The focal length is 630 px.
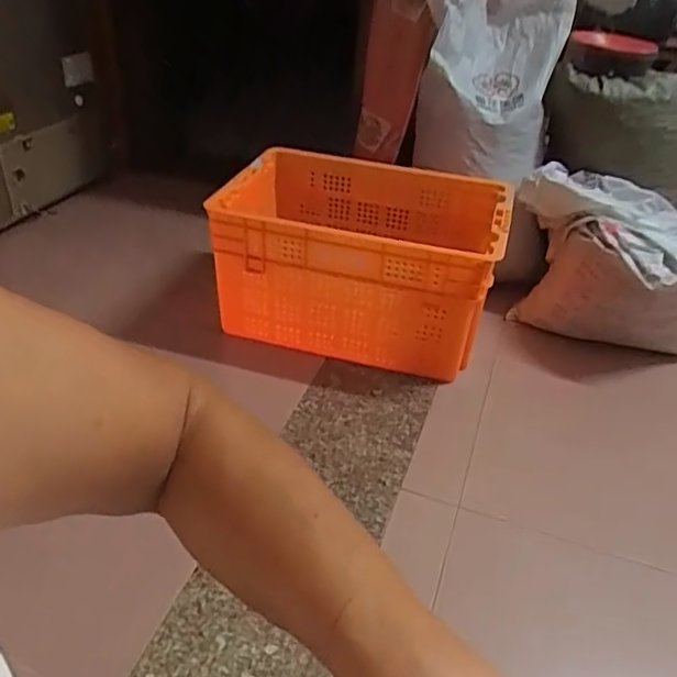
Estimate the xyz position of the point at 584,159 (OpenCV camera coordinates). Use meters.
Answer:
(0.788, -0.573, 2.014)

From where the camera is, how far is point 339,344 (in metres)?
1.39

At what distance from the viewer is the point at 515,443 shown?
5.457 ft

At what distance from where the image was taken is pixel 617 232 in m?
1.44

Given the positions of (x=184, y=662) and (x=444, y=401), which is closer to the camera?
(x=184, y=662)

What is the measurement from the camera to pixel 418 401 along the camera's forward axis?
133.9 cm

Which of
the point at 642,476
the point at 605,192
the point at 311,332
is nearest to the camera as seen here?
the point at 311,332

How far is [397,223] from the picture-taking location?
5.205 ft

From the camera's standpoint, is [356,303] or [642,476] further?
[642,476]

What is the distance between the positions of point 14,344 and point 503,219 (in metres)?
1.35

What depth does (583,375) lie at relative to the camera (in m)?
1.57

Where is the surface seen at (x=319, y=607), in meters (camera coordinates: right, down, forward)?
(-0.008, 0.107, 0.251)

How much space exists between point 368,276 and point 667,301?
0.68 metres

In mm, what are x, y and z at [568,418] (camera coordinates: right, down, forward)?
(585, 202, 1595)

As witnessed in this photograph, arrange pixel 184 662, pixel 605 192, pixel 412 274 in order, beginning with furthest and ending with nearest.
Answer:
pixel 605 192
pixel 412 274
pixel 184 662

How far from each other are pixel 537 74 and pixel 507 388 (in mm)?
854

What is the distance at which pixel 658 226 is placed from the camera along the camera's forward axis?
1.51m

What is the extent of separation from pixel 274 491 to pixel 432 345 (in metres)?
1.06

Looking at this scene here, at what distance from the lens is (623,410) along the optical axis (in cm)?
154.0

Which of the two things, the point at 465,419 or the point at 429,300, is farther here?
the point at 465,419

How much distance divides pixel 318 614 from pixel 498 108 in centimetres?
154.0

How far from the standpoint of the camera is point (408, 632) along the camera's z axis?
239 millimetres

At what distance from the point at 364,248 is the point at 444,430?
73.4cm
